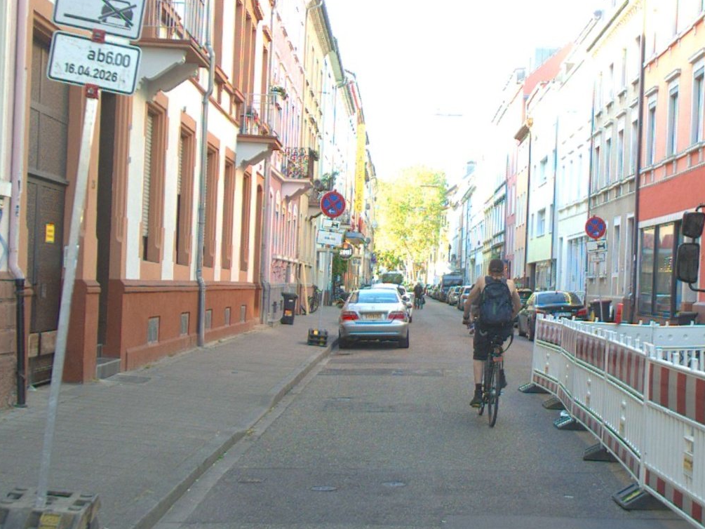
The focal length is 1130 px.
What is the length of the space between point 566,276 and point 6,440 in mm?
46895

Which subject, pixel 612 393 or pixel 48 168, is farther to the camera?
pixel 48 168

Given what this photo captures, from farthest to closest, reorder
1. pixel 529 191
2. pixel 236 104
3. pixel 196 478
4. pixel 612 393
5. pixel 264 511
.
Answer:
pixel 529 191 > pixel 236 104 > pixel 612 393 > pixel 196 478 > pixel 264 511

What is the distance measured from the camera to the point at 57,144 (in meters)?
13.5

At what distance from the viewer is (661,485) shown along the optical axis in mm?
7633

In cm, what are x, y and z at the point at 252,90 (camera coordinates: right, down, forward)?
(-250, -416, 2886)

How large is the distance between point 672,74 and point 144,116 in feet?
69.4

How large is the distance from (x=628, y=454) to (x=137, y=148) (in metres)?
9.69

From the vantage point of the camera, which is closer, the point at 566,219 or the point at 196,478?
the point at 196,478

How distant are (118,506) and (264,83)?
2525 centimetres

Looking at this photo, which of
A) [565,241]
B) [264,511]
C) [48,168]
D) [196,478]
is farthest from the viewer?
[565,241]

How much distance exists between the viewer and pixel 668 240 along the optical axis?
30.3m

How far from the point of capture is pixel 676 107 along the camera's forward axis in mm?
33738

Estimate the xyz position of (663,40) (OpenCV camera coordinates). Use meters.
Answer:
(9.80, -6.74, 35.25)

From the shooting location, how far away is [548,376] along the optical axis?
15.6 meters

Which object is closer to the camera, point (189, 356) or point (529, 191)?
point (189, 356)

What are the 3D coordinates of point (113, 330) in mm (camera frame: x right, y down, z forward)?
(-3284, 875, 15866)

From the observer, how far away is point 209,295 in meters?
22.8

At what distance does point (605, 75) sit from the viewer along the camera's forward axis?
45813 mm

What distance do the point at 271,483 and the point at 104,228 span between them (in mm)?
8003

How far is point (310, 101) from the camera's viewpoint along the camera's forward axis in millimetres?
46175

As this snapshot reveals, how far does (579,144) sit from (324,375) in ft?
112

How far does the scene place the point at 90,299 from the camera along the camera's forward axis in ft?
46.2
